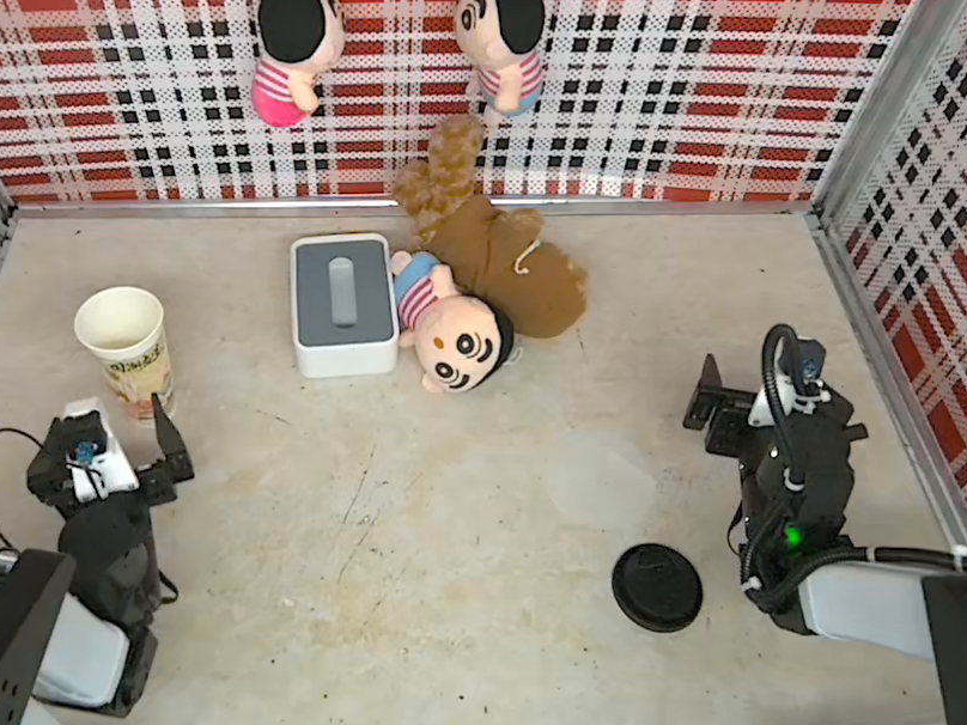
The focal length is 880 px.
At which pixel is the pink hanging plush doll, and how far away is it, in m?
(298, 25), 0.959 m
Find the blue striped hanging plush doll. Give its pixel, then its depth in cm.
(499, 13), 93.5 cm
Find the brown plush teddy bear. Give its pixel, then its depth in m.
(491, 249), 1.035 m
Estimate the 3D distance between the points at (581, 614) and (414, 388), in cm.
30.7
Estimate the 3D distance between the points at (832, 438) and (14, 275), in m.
1.00
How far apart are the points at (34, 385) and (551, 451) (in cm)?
62.3
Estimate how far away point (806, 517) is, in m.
0.70
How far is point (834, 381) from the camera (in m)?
1.06
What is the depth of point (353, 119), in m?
1.18
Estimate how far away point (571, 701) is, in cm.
83.0
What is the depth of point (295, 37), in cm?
96.8
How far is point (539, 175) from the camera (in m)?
1.29
